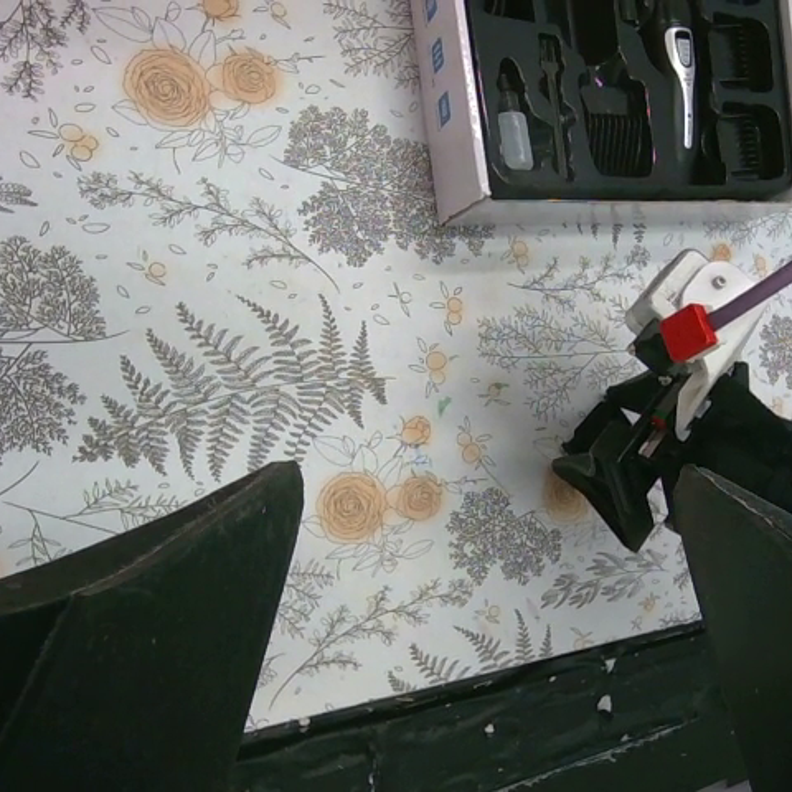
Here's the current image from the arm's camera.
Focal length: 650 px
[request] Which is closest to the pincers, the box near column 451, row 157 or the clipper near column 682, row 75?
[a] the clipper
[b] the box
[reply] b
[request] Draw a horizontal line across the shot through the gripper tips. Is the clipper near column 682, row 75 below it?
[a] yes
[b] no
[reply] b
